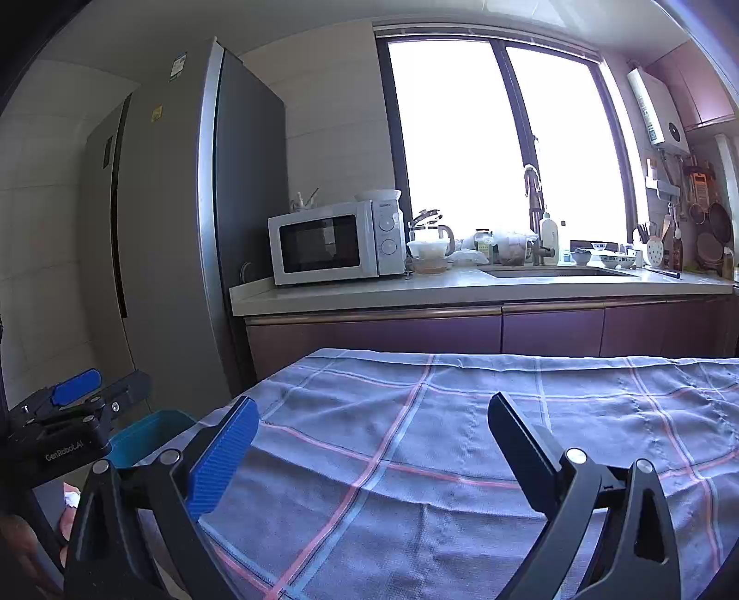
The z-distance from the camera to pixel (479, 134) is 1125 millimetres.
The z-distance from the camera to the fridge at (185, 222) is 637 millimetres.
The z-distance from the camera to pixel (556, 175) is 1115 millimetres.
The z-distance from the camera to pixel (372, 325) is 725 millimetres.
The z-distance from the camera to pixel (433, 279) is 811 millimetres.
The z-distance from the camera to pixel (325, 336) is 755 millimetres.
